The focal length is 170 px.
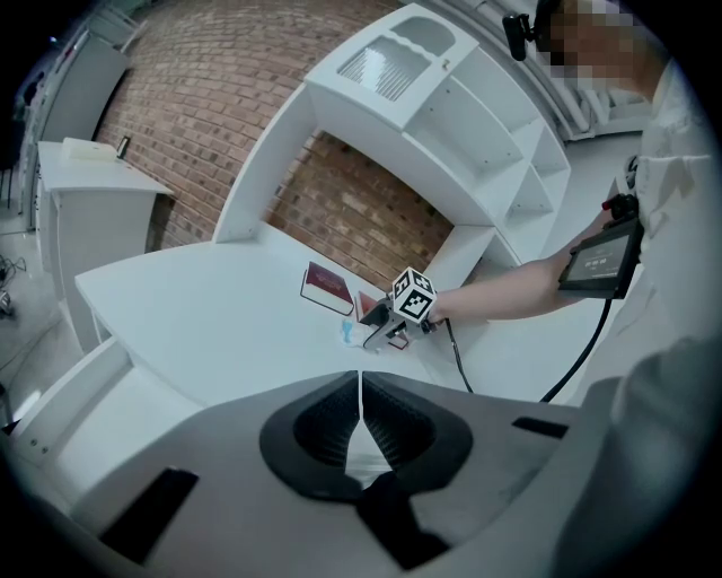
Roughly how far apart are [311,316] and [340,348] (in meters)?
0.103

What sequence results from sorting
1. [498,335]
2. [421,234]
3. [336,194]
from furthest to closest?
[498,335] > [421,234] > [336,194]

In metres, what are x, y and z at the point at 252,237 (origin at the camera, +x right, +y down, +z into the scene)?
(-0.423, -0.199, 0.589)

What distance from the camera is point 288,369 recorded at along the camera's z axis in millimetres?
227

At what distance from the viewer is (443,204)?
22.40 inches

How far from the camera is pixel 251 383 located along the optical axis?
17.3cm

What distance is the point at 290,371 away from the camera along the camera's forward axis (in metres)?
0.225

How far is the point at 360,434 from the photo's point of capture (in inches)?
7.58

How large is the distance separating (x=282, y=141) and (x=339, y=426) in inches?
24.86

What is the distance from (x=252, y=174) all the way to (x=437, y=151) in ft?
2.275

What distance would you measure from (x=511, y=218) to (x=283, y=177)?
109.2 centimetres

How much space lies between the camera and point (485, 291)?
0.288 meters

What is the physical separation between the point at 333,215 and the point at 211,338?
62.5 cm

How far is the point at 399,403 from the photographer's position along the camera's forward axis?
66 millimetres

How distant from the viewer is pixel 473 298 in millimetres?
304

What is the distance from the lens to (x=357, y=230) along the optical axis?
0.708m

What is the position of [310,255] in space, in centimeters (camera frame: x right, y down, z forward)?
(-19.6, -13.0, 65.6)

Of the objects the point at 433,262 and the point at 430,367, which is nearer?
the point at 430,367

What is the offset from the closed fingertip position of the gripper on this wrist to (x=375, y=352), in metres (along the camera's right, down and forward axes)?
(0.030, 0.109, 0.302)

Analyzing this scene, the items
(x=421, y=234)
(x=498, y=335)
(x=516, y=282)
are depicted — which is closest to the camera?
(x=516, y=282)

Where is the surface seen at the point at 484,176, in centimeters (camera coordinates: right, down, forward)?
(53.9, -48.5, 56.3)

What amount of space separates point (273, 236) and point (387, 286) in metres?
0.545

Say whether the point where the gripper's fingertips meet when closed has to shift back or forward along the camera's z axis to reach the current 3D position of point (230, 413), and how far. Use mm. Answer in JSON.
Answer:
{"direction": "back", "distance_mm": 65}

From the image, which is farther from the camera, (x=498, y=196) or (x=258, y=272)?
(x=498, y=196)

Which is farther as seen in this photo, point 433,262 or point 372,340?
point 433,262

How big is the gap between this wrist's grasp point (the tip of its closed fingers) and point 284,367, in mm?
178

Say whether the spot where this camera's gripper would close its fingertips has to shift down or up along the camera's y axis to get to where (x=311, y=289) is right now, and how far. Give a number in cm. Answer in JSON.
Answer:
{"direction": "up", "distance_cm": 5.0}
